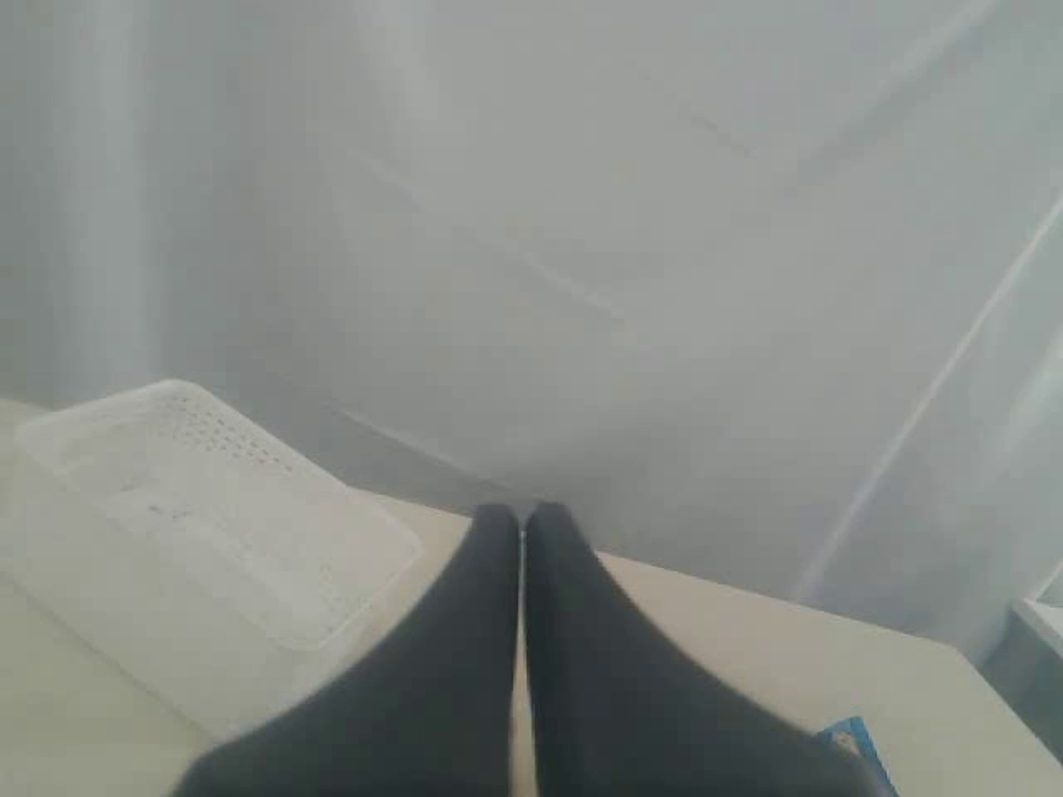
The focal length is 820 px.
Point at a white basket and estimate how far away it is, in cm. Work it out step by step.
Pixel: (196, 548)
Edge pixels: (108, 653), (261, 430)
Span in the image = √((261 - 108)² + (653 - 430)²) = 270 px
Physical span ≈ 18.6 cm
Depth = focal length × physical span / span in the image = 820 × 18.6 / 270 = 56.5 cm
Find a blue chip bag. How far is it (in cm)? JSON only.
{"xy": [851, 734], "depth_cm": 63.4}
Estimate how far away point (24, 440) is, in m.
0.485
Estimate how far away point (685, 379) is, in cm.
111.0
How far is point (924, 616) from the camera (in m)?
1.410
